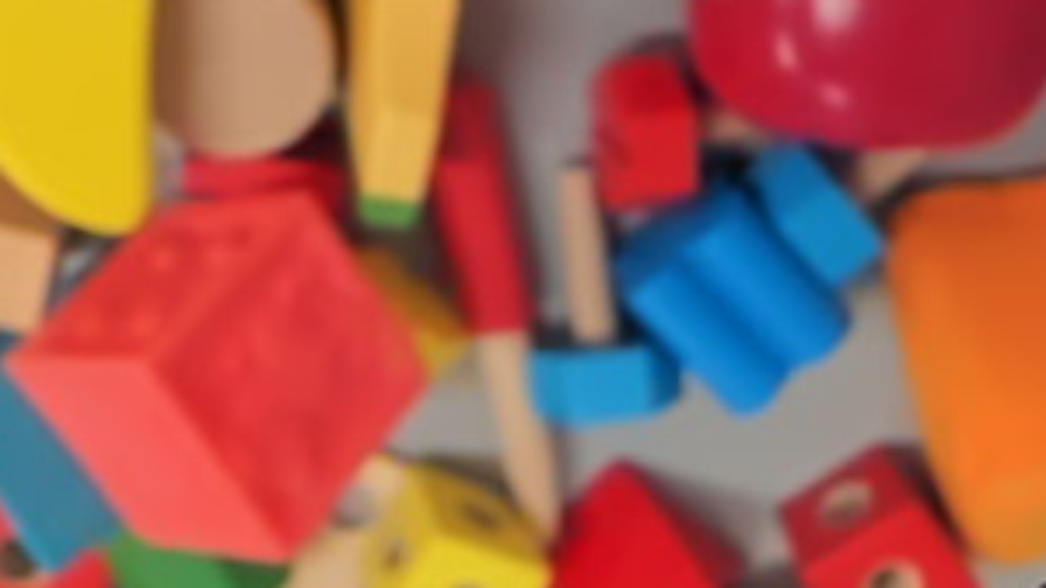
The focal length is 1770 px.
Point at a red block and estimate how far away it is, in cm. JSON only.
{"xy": [225, 365], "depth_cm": 35.1}
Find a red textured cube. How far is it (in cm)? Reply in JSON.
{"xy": [638, 565], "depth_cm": 42.4}
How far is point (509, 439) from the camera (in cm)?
42.5
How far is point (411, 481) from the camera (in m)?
0.432
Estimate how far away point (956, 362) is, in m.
0.398
